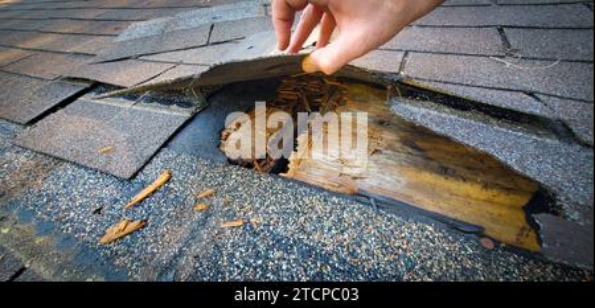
(1) Distance of the spot at (164, 198) from camera < 0.7 metres?
Solution: yes
(2) Please compute the straight-line distance between the wood splinter seen at (122, 230) and the spot at (21, 198).
Solution: 0.135 metres
(3) Range to the wood splinter seen at (122, 230)?
Solution: 0.331 metres
(4) How far into the scene is the gray shingle seen at (103, 132), counting from the camera?
Solution: 0.442 metres
(5) Depth estimate for the spot at (21, 198), please.
Solution: 0.383 metres
(6) What distance separates the spot at (454, 151) from the camera?
Solution: 0.338 metres
(7) What's the distance from my viewpoint to the spot at (436, 163)?
Solution: 0.333 metres
(8) distance the gray shingle seen at (103, 132) and the spot at (454, 151)
Solution: 0.373 metres
